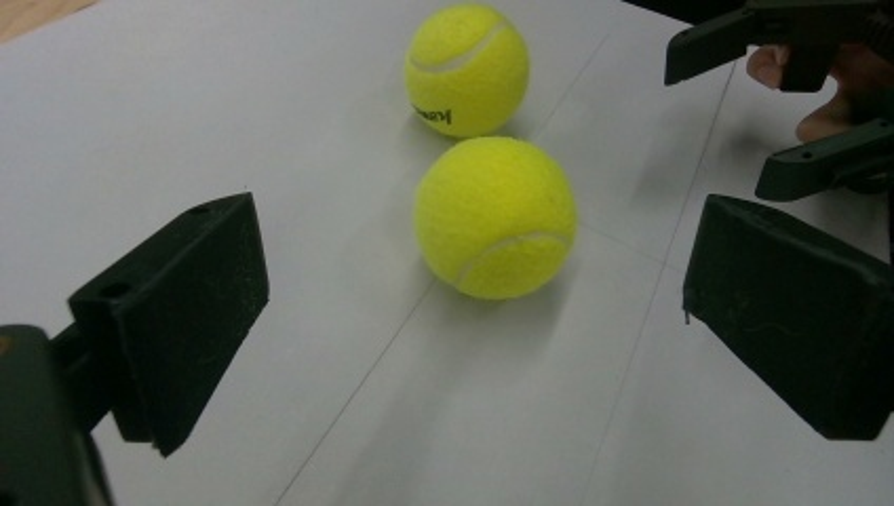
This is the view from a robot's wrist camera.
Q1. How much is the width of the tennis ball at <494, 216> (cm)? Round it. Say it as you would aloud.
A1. Six centimetres

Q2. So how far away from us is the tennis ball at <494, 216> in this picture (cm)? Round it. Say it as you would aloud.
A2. Sixteen centimetres

